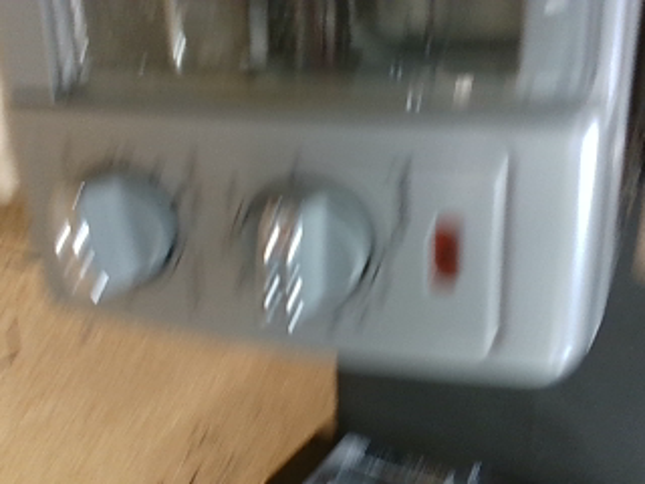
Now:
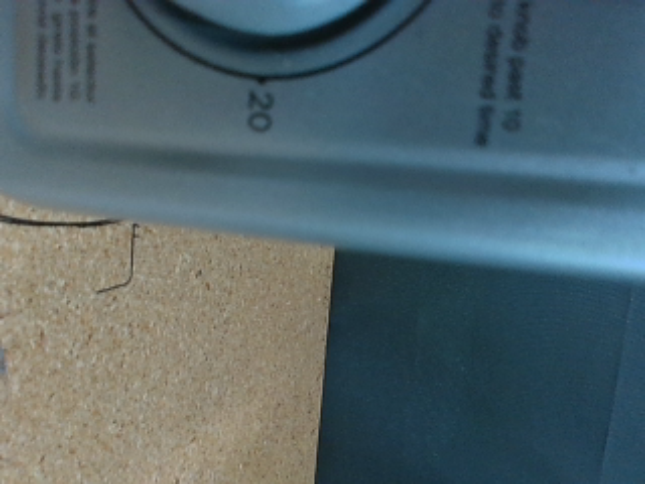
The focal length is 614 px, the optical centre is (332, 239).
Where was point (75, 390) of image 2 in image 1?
[133, 341]
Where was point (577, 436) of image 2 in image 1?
hidden
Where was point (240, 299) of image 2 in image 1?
hidden
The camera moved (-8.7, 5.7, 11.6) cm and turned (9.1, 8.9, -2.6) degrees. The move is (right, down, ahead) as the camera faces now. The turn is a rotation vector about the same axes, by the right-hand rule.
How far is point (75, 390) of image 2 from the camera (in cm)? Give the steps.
In image 1: (133, 341)
Lens distortion: small
Without the rotation = (133, 341) rotated by (-9.1, -8.9, 2.6) degrees = (3, 443)
Parallax in x = 3 − 75 = -72 px
Pixels from centre = 3 − 332 = -329 px
Depth = (focal length × move right − pixels from centre × move ahead) / parallax = (614 × (-8.7) − (-329) × 11.6) / (-72) = (-5341.8 − (-3816.4)) / (-72) = -1525.4 / (-72) = 21.2 cm
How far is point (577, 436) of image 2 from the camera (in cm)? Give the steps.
In image 1: hidden, so can't triangulate
Depth by eye ≈ 39.4 cm
